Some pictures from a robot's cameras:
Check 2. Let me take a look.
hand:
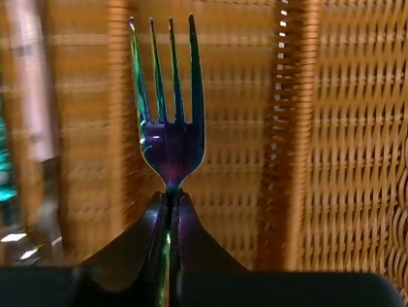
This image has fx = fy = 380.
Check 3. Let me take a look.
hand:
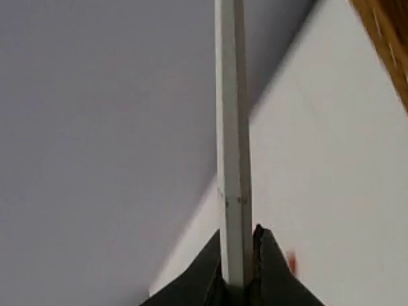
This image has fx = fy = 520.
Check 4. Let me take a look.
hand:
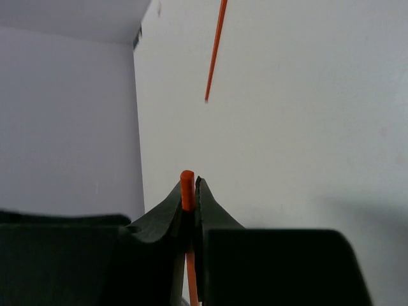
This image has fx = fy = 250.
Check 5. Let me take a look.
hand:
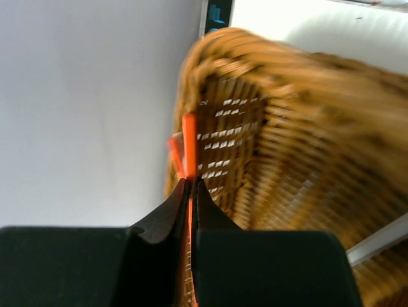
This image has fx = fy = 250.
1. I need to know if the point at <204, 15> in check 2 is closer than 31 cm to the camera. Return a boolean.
true
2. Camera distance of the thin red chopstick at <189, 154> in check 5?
around 13.0 cm
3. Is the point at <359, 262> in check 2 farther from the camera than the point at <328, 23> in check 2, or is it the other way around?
the point at <359, 262> in check 2
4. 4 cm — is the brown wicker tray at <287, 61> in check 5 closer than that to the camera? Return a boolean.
false
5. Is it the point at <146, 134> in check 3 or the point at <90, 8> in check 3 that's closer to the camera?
the point at <90, 8> in check 3
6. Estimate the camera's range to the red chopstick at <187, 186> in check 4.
around 10.5 cm
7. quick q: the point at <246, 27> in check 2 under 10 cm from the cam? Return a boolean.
false
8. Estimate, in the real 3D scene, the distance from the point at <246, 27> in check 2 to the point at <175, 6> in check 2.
around 4.1 cm
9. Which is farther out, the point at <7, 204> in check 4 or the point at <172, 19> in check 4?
the point at <7, 204> in check 4
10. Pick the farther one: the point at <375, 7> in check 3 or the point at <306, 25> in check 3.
the point at <306, 25> in check 3
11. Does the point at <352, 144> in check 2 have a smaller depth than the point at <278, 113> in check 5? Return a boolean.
false
